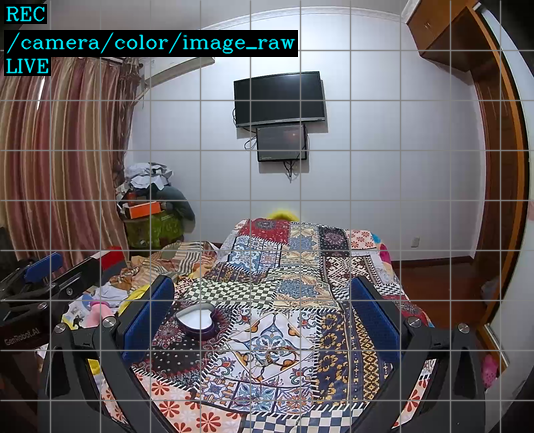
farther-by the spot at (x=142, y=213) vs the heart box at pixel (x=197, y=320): 1.1 metres.
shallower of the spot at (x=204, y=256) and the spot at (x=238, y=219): The spot at (x=204, y=256).
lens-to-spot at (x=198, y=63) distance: 1.5 metres.
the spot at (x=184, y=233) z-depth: 2.1 metres.
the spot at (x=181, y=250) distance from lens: 1.3 metres.
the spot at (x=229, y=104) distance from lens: 1.6 metres.
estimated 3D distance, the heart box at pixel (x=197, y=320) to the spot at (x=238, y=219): 1.5 metres.
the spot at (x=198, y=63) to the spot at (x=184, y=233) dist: 1.8 metres.
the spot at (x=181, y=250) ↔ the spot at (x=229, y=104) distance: 1.3 metres.
